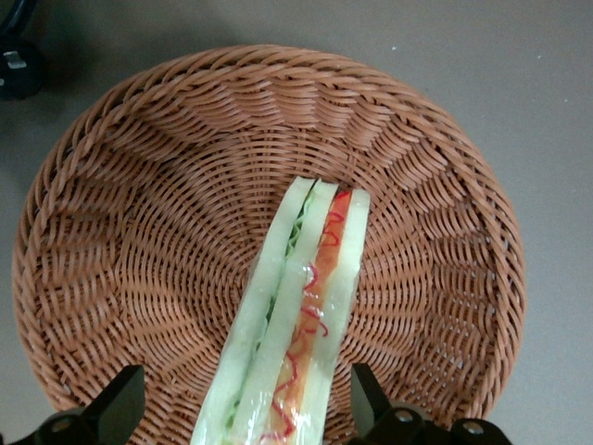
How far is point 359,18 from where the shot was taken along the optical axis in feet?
0.717

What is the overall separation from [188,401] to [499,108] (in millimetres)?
296

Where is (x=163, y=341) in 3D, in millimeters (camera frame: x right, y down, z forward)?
(-96, 81, 254)

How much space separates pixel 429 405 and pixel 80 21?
0.329m

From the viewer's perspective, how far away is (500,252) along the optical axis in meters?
0.191

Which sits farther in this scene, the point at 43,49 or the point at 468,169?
the point at 43,49

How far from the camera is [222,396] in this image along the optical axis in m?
0.144

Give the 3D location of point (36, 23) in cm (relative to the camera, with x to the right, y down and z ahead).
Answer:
(-16.2, -12.6, 22.2)

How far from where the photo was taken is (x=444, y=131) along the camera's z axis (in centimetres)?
18.0

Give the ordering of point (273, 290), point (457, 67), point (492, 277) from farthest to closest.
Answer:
1. point (457, 67)
2. point (492, 277)
3. point (273, 290)

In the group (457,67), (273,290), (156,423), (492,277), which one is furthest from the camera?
(156,423)

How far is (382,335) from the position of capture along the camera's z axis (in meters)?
0.248

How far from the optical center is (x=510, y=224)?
0.190m

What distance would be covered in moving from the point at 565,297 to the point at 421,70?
0.191 meters

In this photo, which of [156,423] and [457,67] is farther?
[156,423]

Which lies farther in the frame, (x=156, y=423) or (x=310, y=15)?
(x=156, y=423)

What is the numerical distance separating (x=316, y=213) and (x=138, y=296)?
141 mm

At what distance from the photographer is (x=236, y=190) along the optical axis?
0.750 feet

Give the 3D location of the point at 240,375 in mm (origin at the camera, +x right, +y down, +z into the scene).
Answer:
(-24, 61, 149)

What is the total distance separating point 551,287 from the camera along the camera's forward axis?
0.840ft

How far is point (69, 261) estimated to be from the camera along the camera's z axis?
218 millimetres

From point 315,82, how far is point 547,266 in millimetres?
208

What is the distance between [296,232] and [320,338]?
5.7 cm
